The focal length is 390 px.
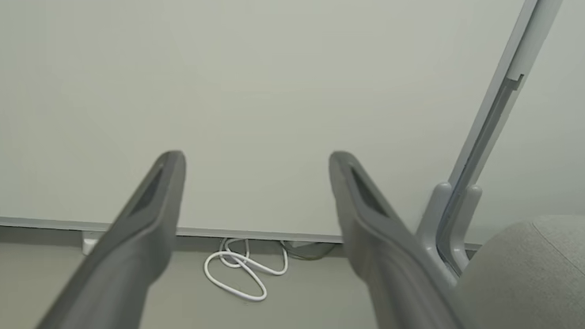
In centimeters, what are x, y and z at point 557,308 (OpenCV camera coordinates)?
(33.5, 18.1, 50.9)

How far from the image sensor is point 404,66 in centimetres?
72.6

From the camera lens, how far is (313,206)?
852 millimetres

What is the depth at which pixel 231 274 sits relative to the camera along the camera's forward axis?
2.745 feet

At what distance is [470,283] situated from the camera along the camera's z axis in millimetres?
664

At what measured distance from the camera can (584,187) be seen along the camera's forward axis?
971 mm

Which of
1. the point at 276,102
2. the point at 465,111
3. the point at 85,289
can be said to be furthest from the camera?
the point at 465,111

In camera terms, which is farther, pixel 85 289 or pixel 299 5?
pixel 299 5

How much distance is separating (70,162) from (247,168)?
33.1 centimetres

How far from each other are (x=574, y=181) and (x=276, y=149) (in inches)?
29.18

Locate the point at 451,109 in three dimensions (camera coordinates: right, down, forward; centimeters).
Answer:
(32.3, -11.3, 79.4)

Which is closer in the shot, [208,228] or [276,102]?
[276,102]

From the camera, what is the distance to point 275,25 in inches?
25.20

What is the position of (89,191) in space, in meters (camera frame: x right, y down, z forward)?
(-0.392, 0.053, 0.727)

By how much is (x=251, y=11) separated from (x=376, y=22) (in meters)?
0.222

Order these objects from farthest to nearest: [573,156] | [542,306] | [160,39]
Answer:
[573,156] → [160,39] → [542,306]

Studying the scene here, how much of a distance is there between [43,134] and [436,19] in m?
0.735

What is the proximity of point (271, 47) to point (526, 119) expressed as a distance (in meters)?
0.575

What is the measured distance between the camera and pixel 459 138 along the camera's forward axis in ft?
2.741

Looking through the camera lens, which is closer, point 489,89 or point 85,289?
point 85,289

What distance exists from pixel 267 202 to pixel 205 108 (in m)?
0.246

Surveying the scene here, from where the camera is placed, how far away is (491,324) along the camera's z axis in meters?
0.599

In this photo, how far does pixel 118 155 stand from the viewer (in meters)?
0.701
